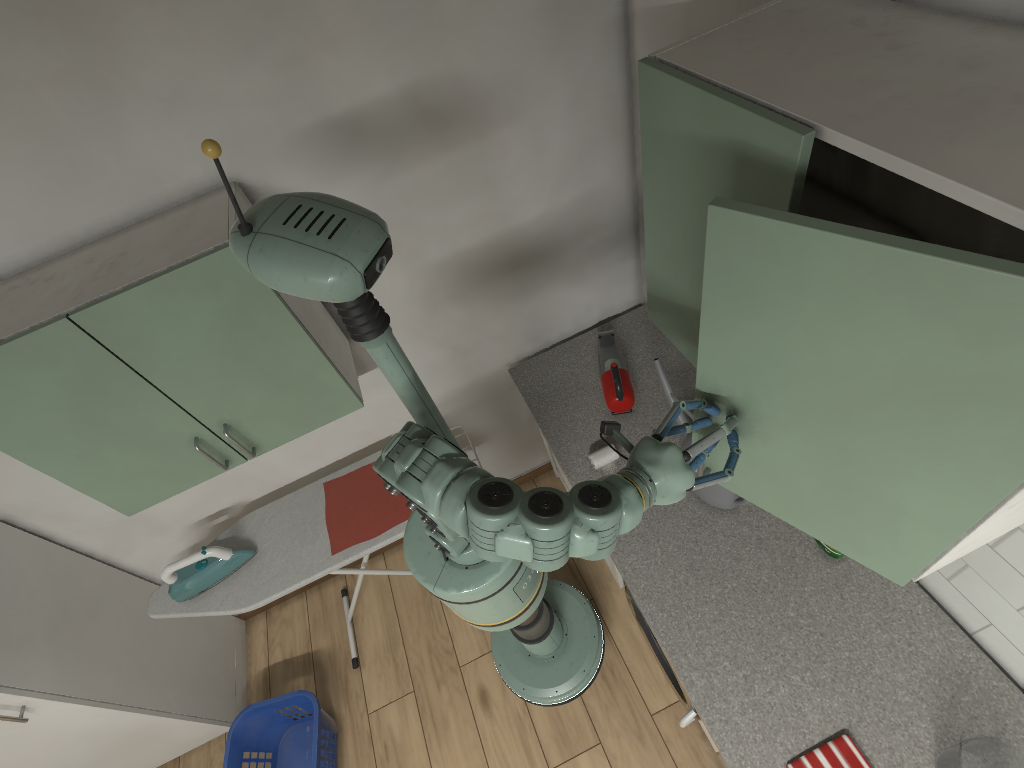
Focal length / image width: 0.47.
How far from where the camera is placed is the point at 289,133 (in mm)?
1207

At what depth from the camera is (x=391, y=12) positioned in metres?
1.123

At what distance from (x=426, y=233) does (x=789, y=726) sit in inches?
61.04

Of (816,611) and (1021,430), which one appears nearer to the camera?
(1021,430)

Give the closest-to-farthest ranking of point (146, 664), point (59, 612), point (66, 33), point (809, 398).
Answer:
1. point (809, 398)
2. point (66, 33)
3. point (59, 612)
4. point (146, 664)

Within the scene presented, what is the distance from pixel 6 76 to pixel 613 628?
8.083 ft

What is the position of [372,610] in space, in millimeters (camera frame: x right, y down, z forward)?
(-680, 1105, 2443)

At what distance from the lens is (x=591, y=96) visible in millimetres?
1419

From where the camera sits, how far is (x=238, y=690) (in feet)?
7.537

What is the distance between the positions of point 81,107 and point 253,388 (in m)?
0.672

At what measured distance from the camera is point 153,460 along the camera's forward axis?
1308 millimetres

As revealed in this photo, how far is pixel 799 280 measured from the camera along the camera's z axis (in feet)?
1.707

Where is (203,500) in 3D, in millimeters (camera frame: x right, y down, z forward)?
(-1177, 444, 1911)

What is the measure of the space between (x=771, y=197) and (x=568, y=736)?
6.793 ft

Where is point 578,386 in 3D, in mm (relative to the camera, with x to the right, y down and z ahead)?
(244, 9, 1841)

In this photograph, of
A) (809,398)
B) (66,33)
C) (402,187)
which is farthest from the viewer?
(402,187)

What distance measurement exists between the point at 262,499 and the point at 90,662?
71.4 cm

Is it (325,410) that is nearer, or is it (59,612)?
(325,410)

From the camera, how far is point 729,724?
1140mm

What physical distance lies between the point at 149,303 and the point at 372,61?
0.737 metres

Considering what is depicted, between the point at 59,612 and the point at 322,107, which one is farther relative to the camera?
the point at 59,612

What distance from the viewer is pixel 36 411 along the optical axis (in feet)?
3.621

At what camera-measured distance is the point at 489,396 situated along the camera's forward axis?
211.9cm
